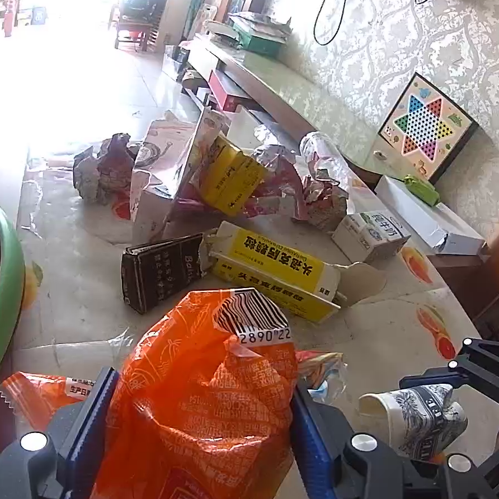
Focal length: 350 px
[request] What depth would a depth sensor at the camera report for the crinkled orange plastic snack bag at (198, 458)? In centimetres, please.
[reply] roughly 8.2 cm
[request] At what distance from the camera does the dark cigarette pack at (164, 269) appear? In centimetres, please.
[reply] roughly 24.5 cm
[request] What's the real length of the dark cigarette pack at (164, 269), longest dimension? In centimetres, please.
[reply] roughly 6.2 cm
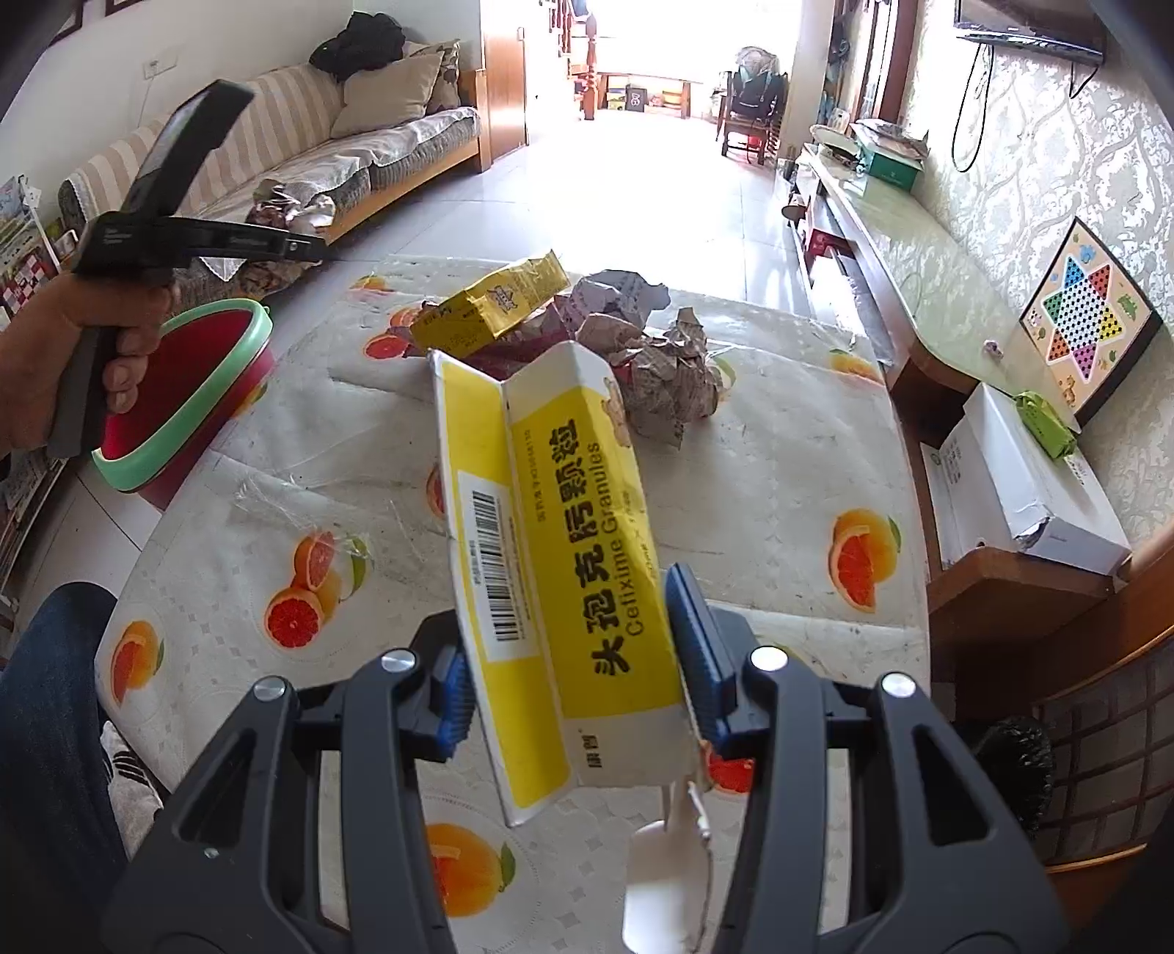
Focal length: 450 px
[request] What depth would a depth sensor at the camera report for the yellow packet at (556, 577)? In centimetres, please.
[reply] roughly 10.4 cm
